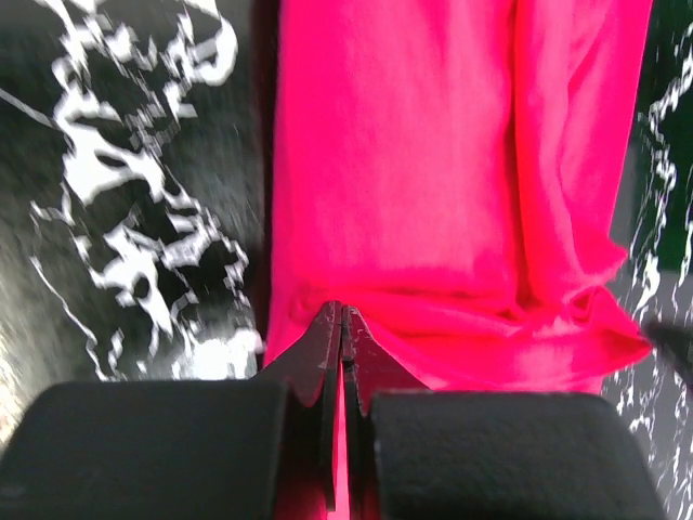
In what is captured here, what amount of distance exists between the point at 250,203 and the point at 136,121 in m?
0.04

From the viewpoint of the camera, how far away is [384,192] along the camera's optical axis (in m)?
0.16

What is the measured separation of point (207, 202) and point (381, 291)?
0.07 m

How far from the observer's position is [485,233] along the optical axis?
193mm

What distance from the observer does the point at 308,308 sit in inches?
6.19

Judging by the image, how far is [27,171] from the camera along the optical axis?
4.84 inches

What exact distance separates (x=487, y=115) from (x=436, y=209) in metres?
0.05

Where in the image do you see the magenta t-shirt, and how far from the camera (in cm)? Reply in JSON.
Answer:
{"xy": [433, 163], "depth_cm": 17.1}

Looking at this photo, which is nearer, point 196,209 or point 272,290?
point 196,209

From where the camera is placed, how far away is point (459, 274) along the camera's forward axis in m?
0.19

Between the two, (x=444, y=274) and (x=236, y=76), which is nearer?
(x=236, y=76)

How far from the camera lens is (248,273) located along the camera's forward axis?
16.3 cm

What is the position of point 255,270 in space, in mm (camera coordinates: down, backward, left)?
(2, -164, 36)

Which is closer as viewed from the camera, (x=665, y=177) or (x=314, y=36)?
(x=314, y=36)

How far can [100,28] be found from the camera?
0.12 meters

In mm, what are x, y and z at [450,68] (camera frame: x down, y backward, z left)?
(-77, -165, -40)

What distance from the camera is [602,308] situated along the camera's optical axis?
232 millimetres

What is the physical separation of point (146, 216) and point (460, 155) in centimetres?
12.4
